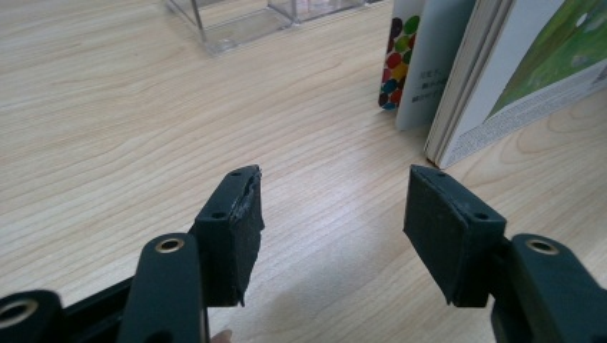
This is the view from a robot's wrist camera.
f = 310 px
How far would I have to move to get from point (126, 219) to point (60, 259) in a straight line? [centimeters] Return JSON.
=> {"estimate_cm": 3.0}
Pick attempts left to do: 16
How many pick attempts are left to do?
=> 16 pick attempts
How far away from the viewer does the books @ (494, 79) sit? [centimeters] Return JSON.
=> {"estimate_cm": 13.1}
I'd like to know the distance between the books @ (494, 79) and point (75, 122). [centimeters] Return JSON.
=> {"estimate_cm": 23.6}
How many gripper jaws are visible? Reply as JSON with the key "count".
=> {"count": 2}
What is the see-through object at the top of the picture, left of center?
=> A clear plastic box
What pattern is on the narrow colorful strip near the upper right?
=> Multicolored dots
